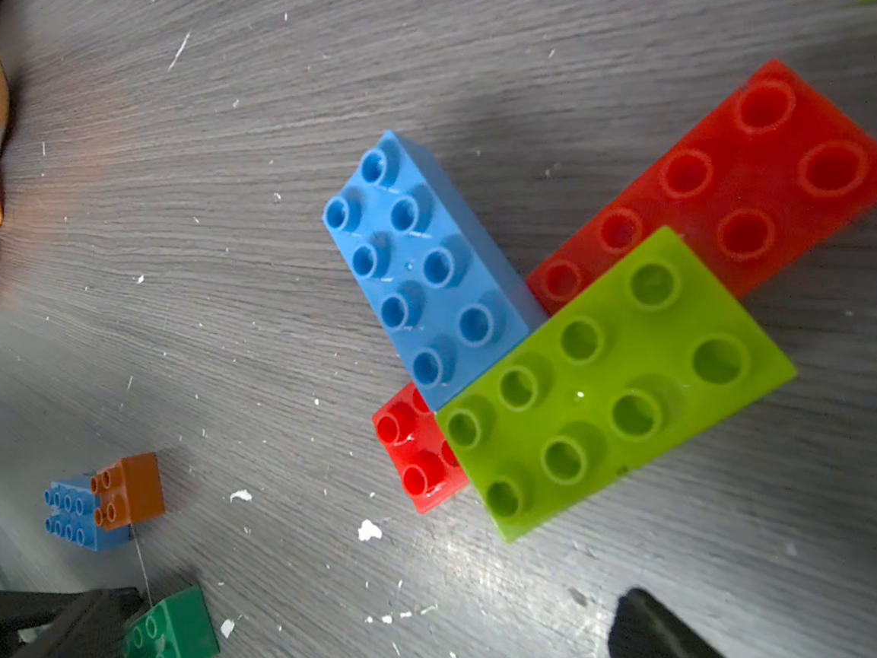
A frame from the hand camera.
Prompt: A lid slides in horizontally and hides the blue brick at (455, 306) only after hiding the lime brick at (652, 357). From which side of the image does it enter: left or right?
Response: Right.

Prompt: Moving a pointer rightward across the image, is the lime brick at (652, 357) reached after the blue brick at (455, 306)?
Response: Yes.

